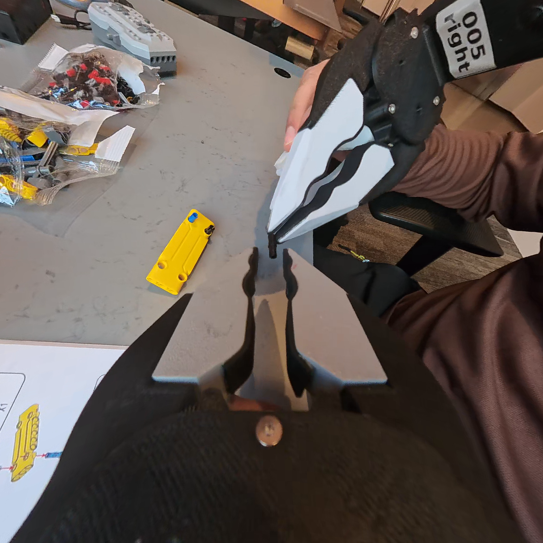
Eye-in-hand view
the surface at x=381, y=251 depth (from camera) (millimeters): 1351
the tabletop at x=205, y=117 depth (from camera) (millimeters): 292
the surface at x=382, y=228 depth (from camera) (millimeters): 1466
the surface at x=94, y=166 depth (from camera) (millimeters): 194
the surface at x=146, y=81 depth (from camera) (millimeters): 265
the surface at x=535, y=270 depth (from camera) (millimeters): 223
